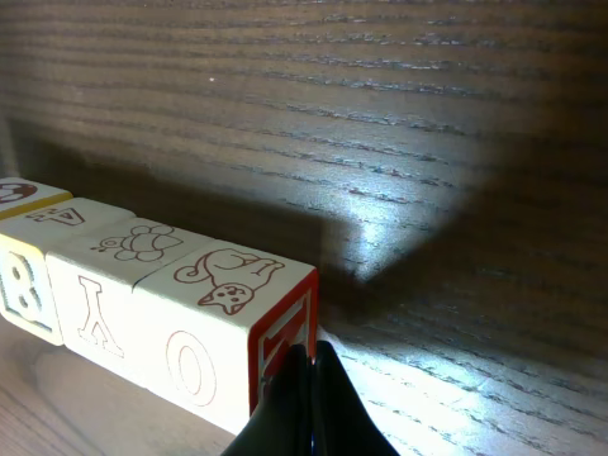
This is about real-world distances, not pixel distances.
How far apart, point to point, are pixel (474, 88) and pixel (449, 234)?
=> Approx. 1.1 in.
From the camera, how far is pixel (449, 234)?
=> Approx. 3.2 in.
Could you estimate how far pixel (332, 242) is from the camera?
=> Approx. 3.7 in.
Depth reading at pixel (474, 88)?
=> Approx. 2.8 in.
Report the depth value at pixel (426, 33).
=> Approx. 2.8 in.
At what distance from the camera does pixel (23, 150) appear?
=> Approx. 5.5 in.
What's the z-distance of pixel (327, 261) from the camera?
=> Approx. 3.8 in.
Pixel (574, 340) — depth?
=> Approx. 3.0 in.
